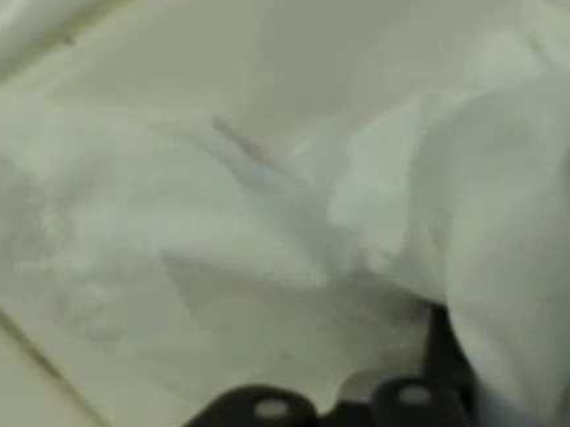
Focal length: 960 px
the crumpled white tissue at (526, 204) camera range: 148 mm
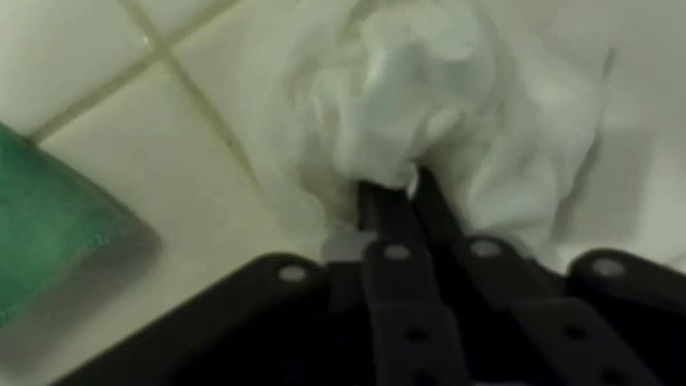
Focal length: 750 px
the spot at pixel (539, 243) camera range: 179 mm
